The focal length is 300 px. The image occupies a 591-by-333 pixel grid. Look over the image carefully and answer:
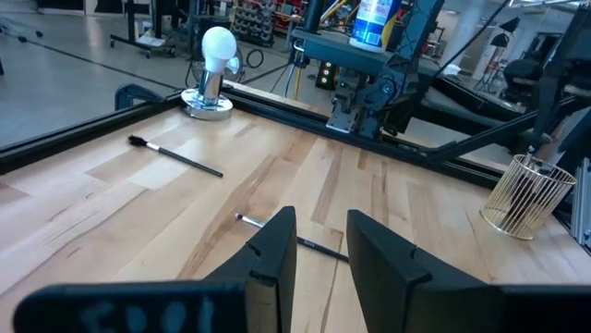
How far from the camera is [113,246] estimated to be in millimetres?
267

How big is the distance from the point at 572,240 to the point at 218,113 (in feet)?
2.050

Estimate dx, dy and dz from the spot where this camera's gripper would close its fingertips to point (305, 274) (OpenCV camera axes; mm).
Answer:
(-3, 83, 181)

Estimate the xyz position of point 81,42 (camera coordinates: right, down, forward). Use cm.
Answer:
(-266.9, -156.5, 364.6)

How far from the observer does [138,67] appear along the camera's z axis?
330.9 cm

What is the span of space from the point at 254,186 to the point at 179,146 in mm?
139

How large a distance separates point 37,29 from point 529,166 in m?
5.091

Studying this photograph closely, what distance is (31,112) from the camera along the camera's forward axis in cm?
200.9

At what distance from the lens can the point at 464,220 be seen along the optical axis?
0.445 meters

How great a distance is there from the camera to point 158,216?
0.312 meters

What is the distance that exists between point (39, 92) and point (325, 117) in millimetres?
2672

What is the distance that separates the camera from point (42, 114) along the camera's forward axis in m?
2.014

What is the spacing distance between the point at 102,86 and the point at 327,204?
2982 millimetres

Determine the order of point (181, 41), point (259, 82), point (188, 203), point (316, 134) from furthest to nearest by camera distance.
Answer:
point (181, 41)
point (259, 82)
point (316, 134)
point (188, 203)

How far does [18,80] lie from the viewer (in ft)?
7.734

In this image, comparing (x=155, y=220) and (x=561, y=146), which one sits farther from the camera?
(x=561, y=146)

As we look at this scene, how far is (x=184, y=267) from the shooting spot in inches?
10.43

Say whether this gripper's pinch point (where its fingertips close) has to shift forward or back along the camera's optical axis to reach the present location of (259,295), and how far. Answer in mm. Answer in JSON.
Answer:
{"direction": "back", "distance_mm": 64}

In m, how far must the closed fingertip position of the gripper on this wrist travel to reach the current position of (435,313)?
0.060

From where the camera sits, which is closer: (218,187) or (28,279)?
(28,279)

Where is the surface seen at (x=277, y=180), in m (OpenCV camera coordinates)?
(-0.029, 0.016, 0.425)

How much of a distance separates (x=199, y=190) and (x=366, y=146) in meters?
0.351

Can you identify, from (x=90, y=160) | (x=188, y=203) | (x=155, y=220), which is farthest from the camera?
(x=90, y=160)

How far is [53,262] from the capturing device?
0.790 ft

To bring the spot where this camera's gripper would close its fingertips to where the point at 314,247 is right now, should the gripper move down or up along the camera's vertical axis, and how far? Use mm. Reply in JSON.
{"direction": "down", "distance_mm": 65}

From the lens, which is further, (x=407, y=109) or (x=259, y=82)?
(x=259, y=82)

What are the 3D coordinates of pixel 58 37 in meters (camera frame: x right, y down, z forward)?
(-2.898, -1.591, 3.580)
